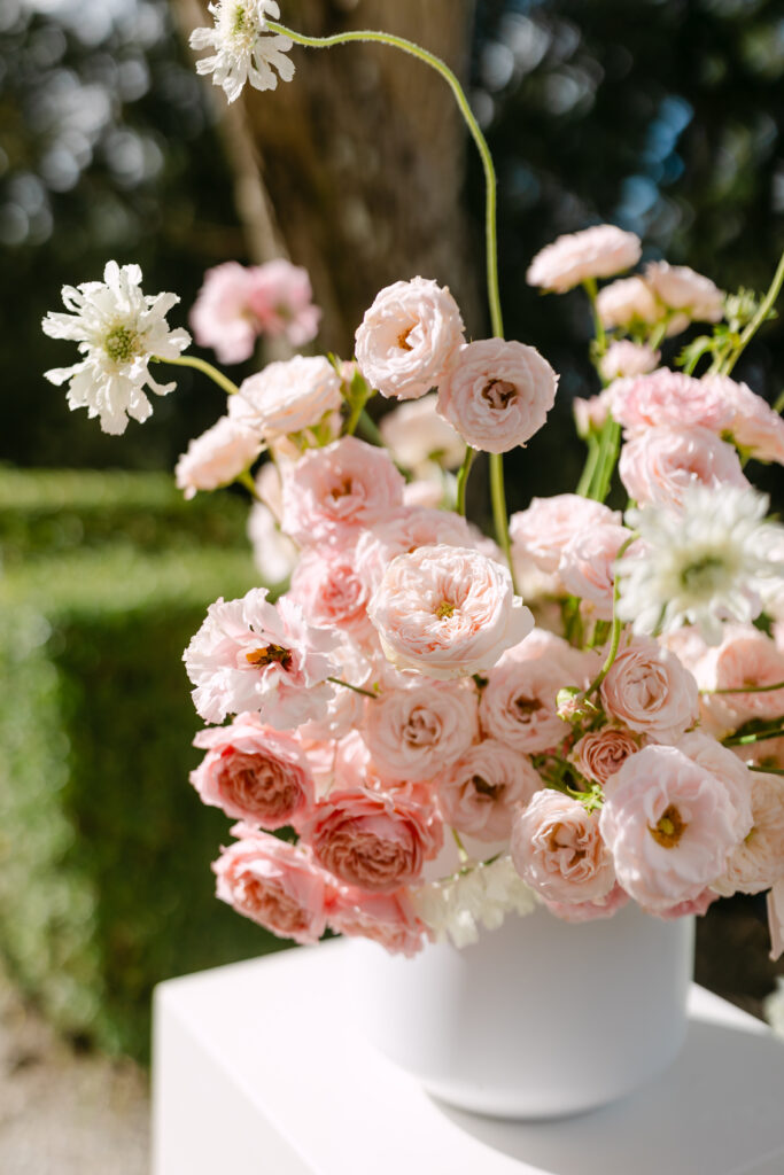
Between the pink ranunculus bloom at 447,611 and the white cylindrical pot, what's closest to the camera? Answer in a sentence. In this photo, of the pink ranunculus bloom at 447,611 and the white cylindrical pot, the one closer to the camera is the pink ranunculus bloom.
Hey, how wide's the pink ranunculus bloom at 447,611? Answer in cm. Answer in a sentence. The true width of the pink ranunculus bloom at 447,611 is 6.0 cm.
What does the white cylindrical pot measure lengthwise? Answer in cm. Answer in a sentence. The physical length of the white cylindrical pot comes to roughly 14.6 cm.
